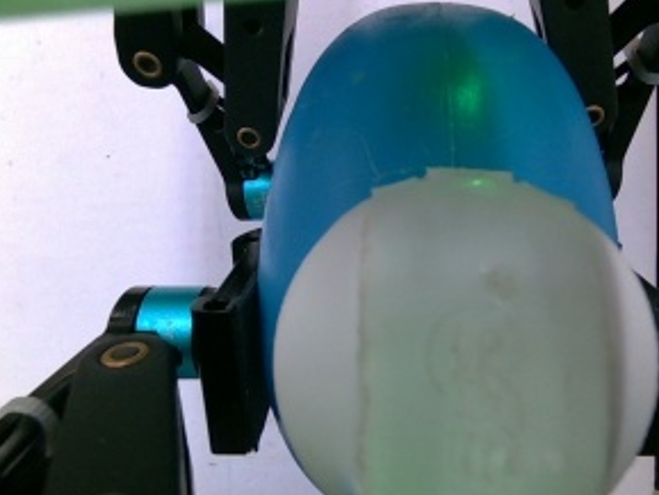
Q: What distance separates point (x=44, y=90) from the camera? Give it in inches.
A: 14.5 inches
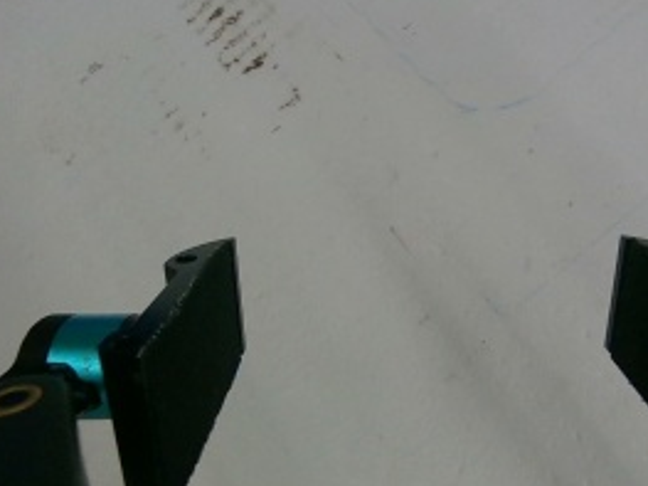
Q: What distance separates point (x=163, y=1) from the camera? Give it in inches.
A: 13.0 inches
